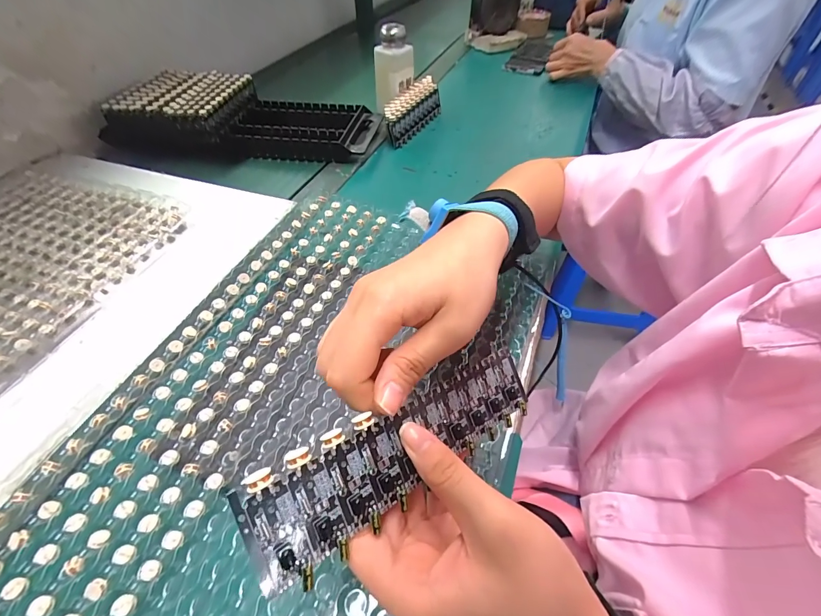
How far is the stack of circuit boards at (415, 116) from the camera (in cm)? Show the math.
Endpoints: (387, 130), (438, 88)
True size: about 10.9 cm
Apparent size = sqrt((438 - 387)^2 + (130 - 88)^2) = 66 px
Focal length: about 360 px
Depth = focal length * true size / apparent size = 360 * 10.9 / 66 = 59.5 cm
